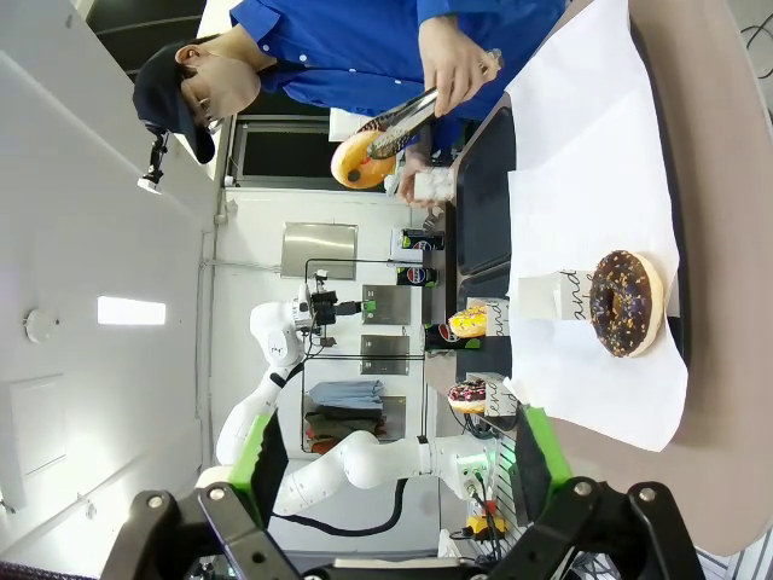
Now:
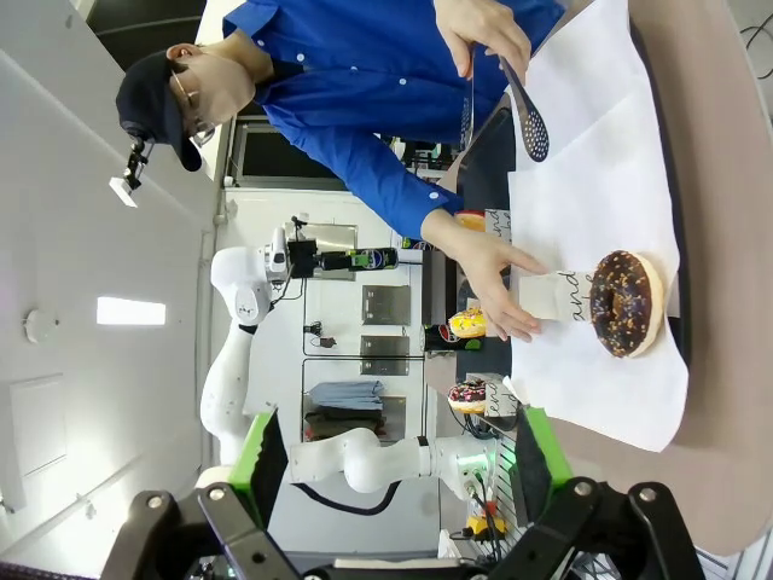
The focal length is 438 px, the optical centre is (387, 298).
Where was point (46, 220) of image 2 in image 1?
[46, 220]
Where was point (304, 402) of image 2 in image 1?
[305, 402]
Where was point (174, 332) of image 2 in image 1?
[175, 332]
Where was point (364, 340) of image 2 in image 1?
[364, 339]
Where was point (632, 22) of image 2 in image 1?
[632, 22]
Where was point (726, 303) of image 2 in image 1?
[725, 303]
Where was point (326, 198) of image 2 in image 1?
[327, 198]
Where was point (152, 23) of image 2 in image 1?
[152, 23]
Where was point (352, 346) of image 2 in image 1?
[352, 345]
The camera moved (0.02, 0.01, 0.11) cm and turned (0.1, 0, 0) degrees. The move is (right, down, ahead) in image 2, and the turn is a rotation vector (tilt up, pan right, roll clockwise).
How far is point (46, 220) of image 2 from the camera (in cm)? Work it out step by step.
In image 1: (46, 220)
Lens distortion: too large to triangulate
Depth: about 178.2 cm
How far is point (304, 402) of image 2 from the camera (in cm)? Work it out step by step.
In image 1: (305, 402)
Lens distortion: small
Without the rotation = (305, 402) rotated by (-0.1, 0, 0) degrees = (305, 403)
Disparity in x = 305 - 304 = 1 px, too small to triangulate
Depth: about 390.8 cm
